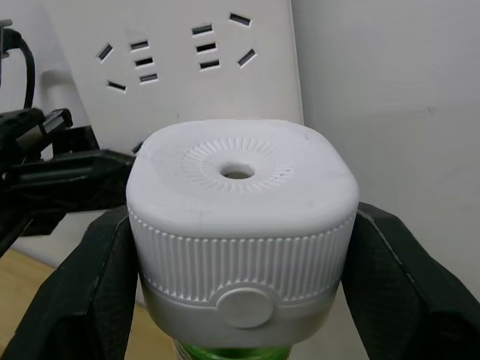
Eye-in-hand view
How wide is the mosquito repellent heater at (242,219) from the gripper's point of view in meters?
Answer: 0.049
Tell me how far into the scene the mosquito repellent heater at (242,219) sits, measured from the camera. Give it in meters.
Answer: 0.067
